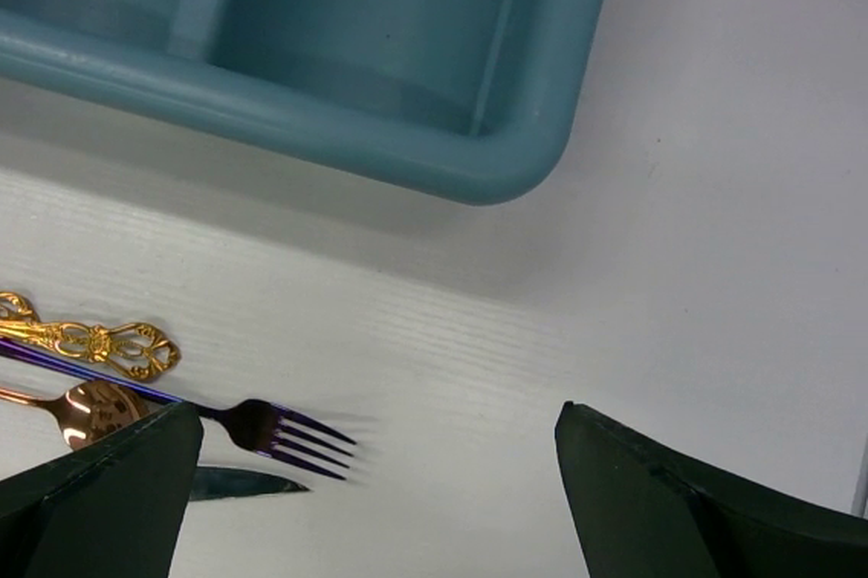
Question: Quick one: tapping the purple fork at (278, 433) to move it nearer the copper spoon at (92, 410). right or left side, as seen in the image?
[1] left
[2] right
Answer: [2] right

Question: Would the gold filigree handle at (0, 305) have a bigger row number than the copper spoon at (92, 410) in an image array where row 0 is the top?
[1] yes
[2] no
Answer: [2] no

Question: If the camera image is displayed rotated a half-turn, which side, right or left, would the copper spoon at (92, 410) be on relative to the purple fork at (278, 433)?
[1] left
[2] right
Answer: [2] right

